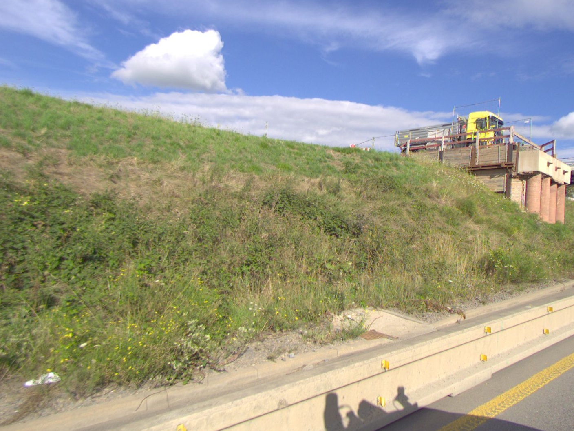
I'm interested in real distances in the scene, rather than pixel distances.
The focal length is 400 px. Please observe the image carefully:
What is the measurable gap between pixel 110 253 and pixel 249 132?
15869 millimetres

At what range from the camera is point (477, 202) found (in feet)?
59.3

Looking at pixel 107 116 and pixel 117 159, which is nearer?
pixel 117 159

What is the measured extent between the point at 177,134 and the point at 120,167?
4.75 m

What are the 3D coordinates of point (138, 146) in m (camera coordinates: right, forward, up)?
(-5.18, 14.74, 2.33)

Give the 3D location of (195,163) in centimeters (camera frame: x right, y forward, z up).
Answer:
(-327, 1492, 179)

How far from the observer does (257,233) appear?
25.6 feet

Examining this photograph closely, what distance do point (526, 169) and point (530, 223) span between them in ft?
15.6

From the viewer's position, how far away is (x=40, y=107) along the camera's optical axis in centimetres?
1473

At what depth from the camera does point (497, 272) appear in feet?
28.6

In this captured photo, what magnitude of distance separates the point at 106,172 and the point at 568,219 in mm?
29019

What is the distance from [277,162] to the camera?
18345mm

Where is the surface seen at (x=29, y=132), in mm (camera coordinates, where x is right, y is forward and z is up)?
(-7641, 12819, 2403)

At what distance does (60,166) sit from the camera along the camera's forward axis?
11.9m

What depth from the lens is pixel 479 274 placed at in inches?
337

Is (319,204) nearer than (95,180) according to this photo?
No

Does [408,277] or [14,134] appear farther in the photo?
[14,134]

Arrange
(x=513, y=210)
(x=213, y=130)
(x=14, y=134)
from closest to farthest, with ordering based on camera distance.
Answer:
(x=14, y=134) < (x=213, y=130) < (x=513, y=210)

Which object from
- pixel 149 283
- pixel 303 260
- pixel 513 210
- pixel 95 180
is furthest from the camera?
pixel 513 210

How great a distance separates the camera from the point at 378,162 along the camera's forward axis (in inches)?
847

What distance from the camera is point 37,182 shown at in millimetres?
8850

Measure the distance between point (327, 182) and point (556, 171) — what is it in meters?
17.2

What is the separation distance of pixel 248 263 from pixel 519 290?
212 inches
